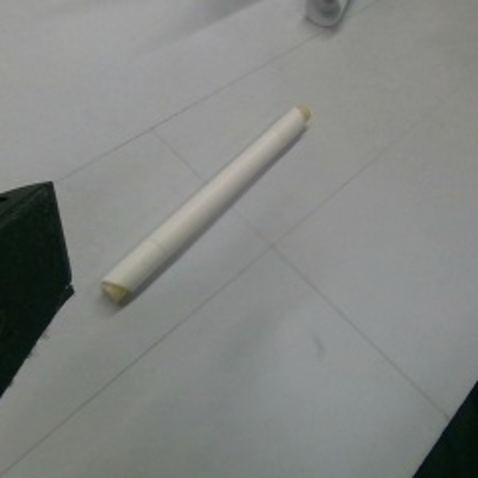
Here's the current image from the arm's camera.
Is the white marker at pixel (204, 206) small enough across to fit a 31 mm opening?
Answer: Yep
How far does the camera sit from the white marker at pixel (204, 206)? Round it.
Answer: Approx. 8 in
